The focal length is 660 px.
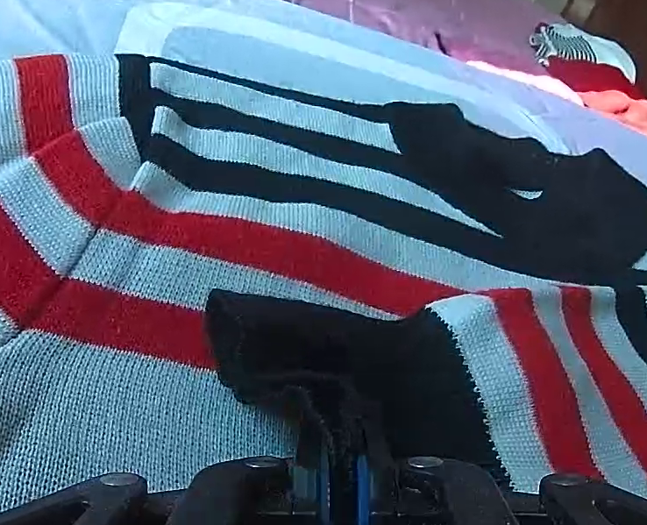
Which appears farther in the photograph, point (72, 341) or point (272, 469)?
point (72, 341)

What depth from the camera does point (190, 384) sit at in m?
0.156

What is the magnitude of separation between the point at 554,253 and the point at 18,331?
0.205 meters

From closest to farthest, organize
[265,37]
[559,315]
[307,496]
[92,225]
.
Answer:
[307,496] → [92,225] → [559,315] → [265,37]

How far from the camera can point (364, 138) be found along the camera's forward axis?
27.7 cm

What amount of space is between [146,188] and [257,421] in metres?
0.088

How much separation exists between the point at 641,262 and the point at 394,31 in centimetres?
92.9

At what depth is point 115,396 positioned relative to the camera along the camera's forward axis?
5.72 inches

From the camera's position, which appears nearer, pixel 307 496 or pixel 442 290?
pixel 307 496

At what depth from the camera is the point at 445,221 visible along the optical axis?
0.818 ft

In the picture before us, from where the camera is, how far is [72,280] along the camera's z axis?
16.2cm

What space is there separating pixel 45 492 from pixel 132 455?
0.022 m

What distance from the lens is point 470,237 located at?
24.7cm

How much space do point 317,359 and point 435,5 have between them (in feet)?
4.620

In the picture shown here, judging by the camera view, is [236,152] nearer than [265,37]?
Yes

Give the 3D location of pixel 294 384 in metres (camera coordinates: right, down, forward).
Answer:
(-0.006, 0.026, 0.140)

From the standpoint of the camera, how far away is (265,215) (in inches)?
8.22

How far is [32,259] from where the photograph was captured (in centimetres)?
16.1

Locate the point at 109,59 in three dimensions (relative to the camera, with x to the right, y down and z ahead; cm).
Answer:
(-8.6, -8.1, 24.6)

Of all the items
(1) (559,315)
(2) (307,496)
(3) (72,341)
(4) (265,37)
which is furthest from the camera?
(4) (265,37)

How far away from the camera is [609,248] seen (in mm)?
283

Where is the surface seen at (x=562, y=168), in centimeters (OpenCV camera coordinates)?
(12.1, -4.8, 31.9)

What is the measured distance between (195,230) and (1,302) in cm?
6.2
